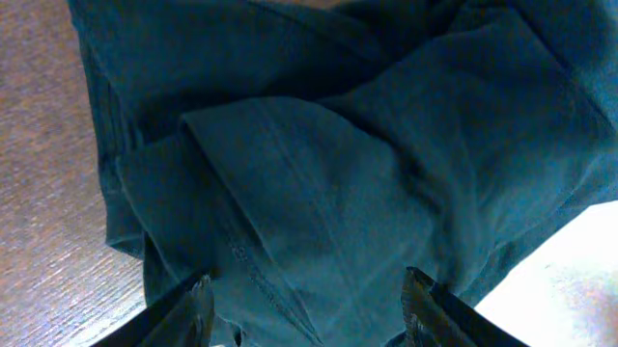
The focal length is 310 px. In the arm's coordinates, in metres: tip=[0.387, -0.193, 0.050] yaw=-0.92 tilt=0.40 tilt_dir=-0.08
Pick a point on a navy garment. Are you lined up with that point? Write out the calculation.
Navy garment: at (359, 140)
Where the gripper would land: (296, 264)
Error right in the picture ≈ 0.029 m
Error up in the picture ≈ 0.042 m
Picture right, in the arm's axes = (cos(yaw), sin(yaw)) = (cos(-0.92), sin(-0.92)) = (0.606, -0.796)
Picture up, in the arm's axes = (-sin(yaw), cos(yaw)) = (0.796, 0.606)
Move = error right × picture right + error up × picture up = 0.029 × (0.606, -0.796) + 0.042 × (0.796, 0.606) = (0.051, 0.002) m
New position = tip + move = (0.387, -0.193) + (0.051, 0.002) = (0.438, -0.191) m
Distance to move = √(0.051² + 0.002²) = 0.051 m
Lined up (within 0.02 m)? 0.051 ≥ 0.02, so no
